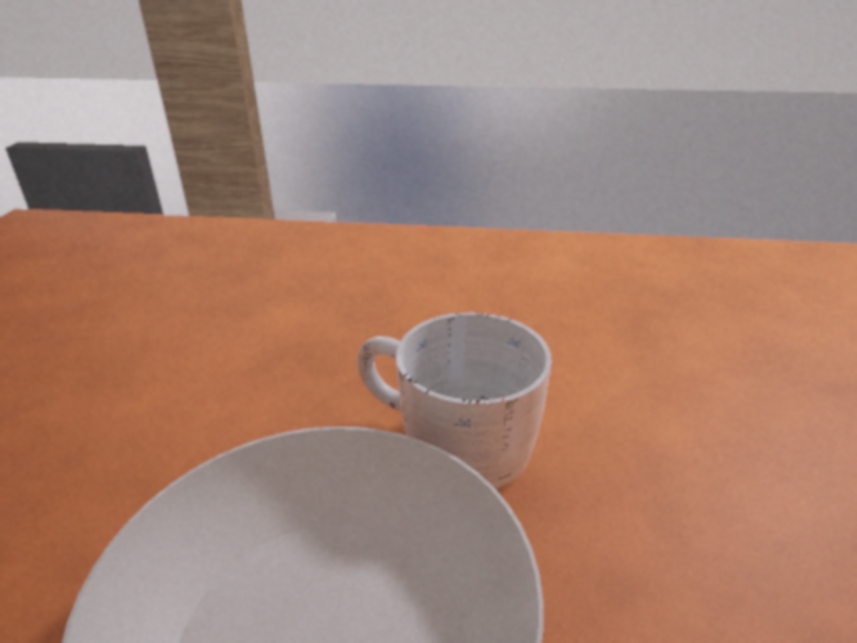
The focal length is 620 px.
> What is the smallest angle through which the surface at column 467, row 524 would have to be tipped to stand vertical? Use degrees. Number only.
38
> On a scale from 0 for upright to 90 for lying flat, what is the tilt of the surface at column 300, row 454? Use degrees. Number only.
21
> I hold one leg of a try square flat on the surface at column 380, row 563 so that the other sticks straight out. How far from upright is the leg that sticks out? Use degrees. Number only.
0
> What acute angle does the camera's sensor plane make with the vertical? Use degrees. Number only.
33
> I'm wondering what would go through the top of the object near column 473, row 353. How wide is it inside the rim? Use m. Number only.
0.072
